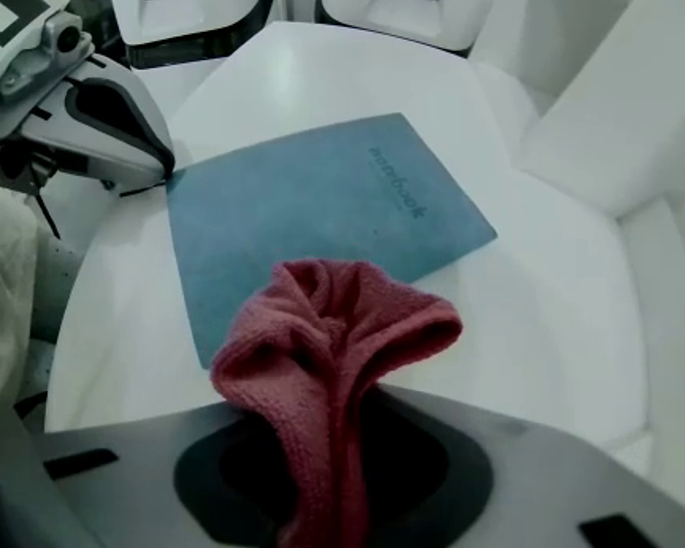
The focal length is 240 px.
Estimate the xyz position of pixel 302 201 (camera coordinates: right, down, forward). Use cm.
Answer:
(-2.7, -4.9, 15.7)

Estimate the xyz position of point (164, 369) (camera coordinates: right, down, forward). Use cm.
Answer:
(-10.4, 5.6, 11.5)

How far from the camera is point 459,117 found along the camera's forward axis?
0.769 feet

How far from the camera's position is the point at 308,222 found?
0.497ft

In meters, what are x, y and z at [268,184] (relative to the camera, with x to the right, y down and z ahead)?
(-0.052, -0.063, 0.159)

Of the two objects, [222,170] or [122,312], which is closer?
[122,312]

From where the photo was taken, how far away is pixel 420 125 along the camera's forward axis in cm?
21.5

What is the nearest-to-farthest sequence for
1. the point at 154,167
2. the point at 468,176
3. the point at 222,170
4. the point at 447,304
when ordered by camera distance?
the point at 447,304, the point at 154,167, the point at 222,170, the point at 468,176

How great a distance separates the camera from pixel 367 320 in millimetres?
111

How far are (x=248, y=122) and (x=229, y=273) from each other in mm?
147

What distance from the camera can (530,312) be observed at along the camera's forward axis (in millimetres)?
161

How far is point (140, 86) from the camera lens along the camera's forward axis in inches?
4.74

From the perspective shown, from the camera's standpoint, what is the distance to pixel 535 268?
177mm

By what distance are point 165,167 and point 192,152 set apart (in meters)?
0.037

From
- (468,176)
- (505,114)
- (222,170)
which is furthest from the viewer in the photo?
(505,114)

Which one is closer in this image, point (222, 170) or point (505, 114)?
point (222, 170)

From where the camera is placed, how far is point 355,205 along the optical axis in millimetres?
160

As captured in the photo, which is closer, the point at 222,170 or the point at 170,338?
the point at 170,338

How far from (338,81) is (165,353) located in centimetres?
30.4

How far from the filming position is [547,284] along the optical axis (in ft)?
0.571

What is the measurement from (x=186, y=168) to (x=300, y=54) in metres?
0.236

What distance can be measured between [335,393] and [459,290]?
111mm

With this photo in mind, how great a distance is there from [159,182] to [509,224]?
293 mm
